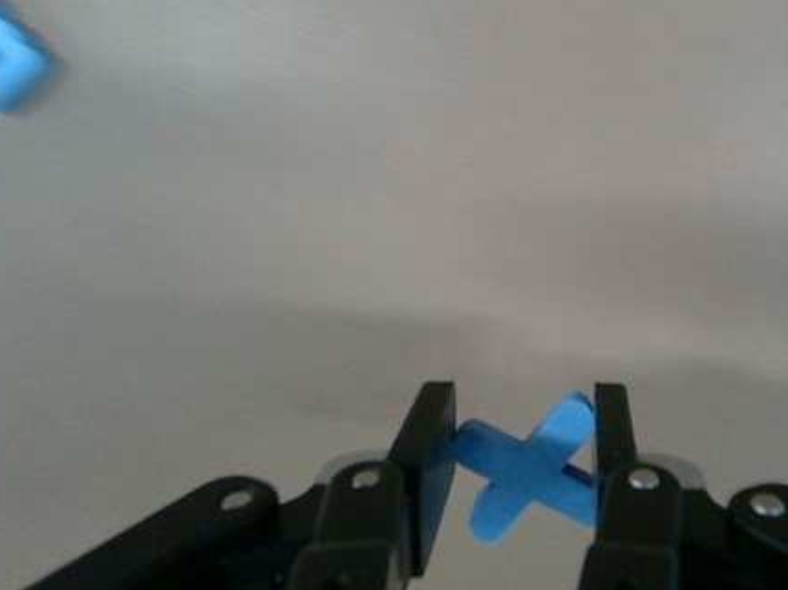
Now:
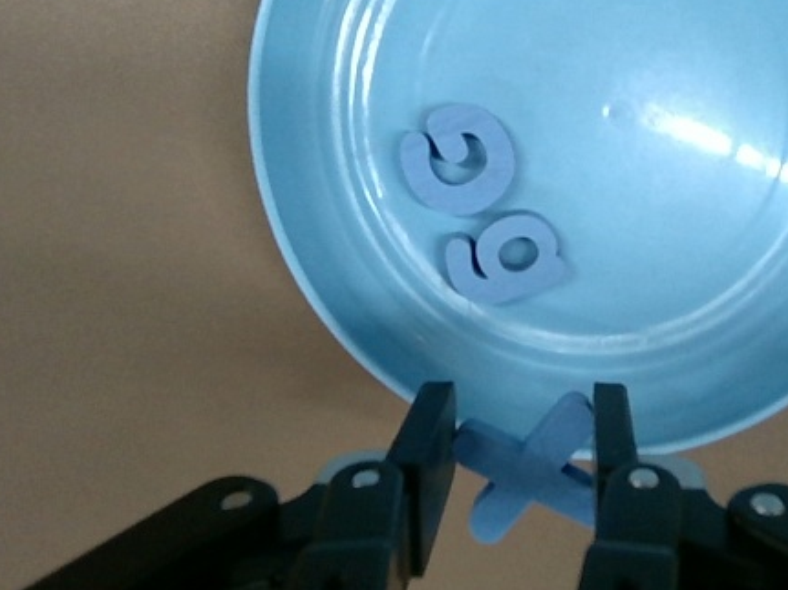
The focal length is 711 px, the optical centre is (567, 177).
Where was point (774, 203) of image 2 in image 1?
out of view
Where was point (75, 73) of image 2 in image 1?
[747, 410]
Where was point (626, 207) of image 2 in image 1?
out of view
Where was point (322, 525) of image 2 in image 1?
on the gripper
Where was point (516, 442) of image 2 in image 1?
moved
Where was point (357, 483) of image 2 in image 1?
on the gripper
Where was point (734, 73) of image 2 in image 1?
out of view
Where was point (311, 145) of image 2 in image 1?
out of view
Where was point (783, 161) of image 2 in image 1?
out of view
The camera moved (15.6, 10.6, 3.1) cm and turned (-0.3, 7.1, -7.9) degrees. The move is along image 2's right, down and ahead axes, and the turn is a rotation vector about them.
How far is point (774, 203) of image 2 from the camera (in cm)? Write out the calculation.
Same point in image 1: out of view, so can't triangulate
Estimated depth ≈ 22.6 cm
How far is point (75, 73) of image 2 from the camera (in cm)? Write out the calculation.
Same point in image 1: (747, 410)
Lens distortion: small
With the camera's turn undone = (747, 410) rotated by (0.3, -7.1, 7.9) degrees = (623, 417)
Shift in x = 623 - 75 = 548 px
Pixels from centre = 623 - 567 = 56 px
Depth = (focal length · move right - pixels from centre · move ahead) / shift = (711 · 15.6 - 56 · 3.1) / 548 = (11091.6 - 173.6) / 548 = 10918 / 548 = 19.9 cm
